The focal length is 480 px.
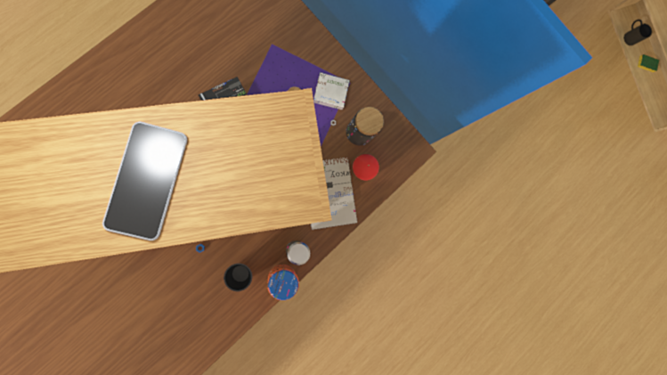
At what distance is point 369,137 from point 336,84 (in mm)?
198

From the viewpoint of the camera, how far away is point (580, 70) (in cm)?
226.1

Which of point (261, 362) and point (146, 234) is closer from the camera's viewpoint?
point (146, 234)

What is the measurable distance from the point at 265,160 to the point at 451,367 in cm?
173.3

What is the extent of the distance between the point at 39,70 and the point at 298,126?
1742mm

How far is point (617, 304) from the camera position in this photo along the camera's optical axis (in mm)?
2188

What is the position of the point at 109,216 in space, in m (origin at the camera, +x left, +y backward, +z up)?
(0.289, -0.628, -0.037)

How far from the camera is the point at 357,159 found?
48.74 inches

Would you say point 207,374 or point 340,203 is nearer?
point 340,203

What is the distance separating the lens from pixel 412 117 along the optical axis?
1.647 m

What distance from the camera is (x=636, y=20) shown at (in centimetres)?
224.5

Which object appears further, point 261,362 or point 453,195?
point 453,195

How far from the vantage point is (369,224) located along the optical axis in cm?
206.9

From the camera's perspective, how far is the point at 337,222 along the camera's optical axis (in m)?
1.254

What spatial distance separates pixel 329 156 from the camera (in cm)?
127.8

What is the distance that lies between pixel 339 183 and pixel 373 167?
10.2cm

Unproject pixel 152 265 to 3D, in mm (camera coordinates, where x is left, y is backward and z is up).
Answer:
(448, -1200, -194)
